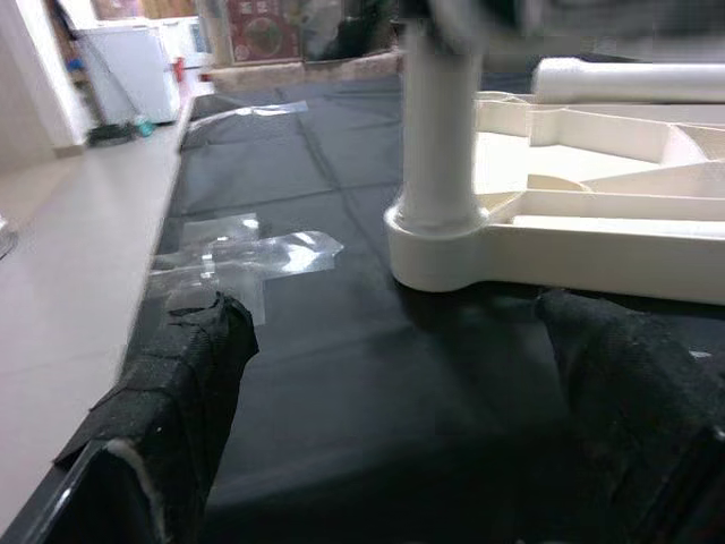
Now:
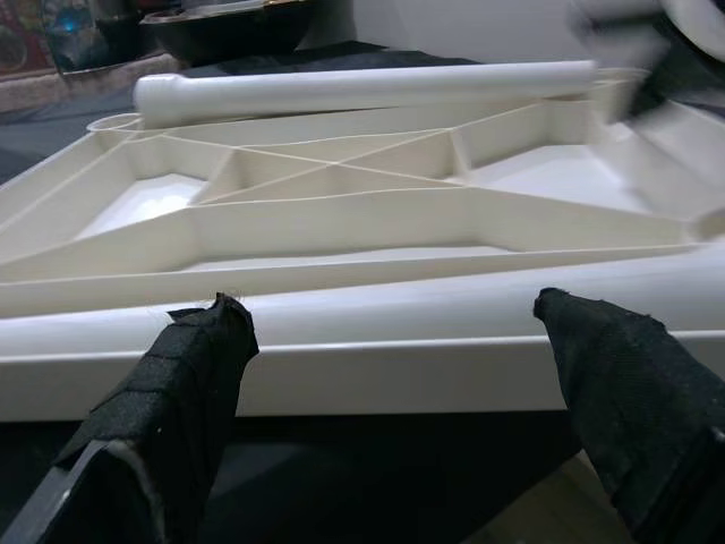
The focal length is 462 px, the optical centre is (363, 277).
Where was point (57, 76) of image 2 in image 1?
[299, 64]
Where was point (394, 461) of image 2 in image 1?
out of view
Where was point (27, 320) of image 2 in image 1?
out of view
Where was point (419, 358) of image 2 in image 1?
out of view
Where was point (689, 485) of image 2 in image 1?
on the gripper
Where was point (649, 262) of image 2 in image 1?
out of view
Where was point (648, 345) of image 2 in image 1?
on the gripper
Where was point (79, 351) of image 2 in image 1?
out of view
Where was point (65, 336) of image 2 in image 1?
out of view
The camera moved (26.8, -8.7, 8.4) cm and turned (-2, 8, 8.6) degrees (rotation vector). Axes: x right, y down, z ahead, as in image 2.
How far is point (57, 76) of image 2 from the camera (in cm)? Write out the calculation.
Match in image 1: (299, 64)
Lens distortion: small
Corrected for the turn = (299, 64) rotated by (2, -8, -8.6) degrees = (195, 54)
Parallax in x = 195 - 57 = 138 px
Pixels from centre = 195 - 363 = -168 px
Depth = (focal length * move right - pixels from centre * move ahead) / parallax = (462 * 26.8 - (-168) * 8.4) / 138 = (12381.6 - (-1411.2)) / 138 = 13792.8 / 138 = 99.9 cm
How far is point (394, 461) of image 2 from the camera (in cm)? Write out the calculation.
Match in image 1: out of view, so can't triangulate
Depth by eye ~ 14.2 cm
